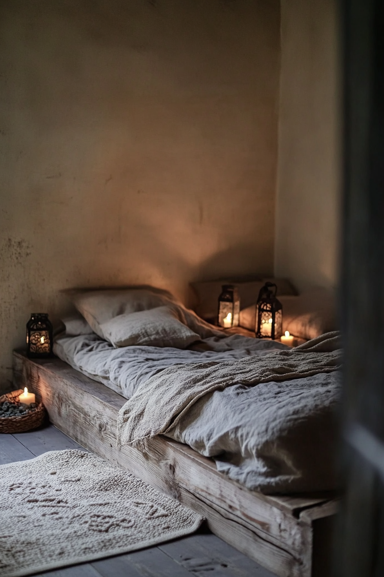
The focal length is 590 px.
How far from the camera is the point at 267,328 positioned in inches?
133

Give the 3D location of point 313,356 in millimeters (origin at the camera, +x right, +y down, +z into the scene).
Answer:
(523, 291, 2521)

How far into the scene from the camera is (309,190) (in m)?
3.93

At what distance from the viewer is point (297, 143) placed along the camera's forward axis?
13.1 feet

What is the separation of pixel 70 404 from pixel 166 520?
1.00m

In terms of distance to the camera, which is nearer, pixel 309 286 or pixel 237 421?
pixel 237 421

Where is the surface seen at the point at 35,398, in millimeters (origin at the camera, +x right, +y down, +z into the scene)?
(-845, 595, 3168)

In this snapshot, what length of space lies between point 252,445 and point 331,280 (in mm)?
2265

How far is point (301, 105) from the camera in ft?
12.9

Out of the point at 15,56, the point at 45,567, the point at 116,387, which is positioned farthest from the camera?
the point at 15,56

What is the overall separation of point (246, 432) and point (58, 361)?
1667mm

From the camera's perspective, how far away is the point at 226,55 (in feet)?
12.6

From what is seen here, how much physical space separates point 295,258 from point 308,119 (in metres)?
0.94

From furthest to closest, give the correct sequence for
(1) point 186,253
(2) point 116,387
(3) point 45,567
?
1. (1) point 186,253
2. (2) point 116,387
3. (3) point 45,567

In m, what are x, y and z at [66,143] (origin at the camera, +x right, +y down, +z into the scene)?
(-0.72, -0.83, 3.37)

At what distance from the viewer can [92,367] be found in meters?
2.79

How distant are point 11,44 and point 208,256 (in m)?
1.73

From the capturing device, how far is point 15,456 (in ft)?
8.56

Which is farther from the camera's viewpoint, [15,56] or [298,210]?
[298,210]

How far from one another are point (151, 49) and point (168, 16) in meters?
0.24

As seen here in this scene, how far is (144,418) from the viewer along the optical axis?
2.18 m

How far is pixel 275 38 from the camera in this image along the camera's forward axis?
4.03 m

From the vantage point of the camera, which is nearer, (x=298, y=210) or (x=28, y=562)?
(x=28, y=562)
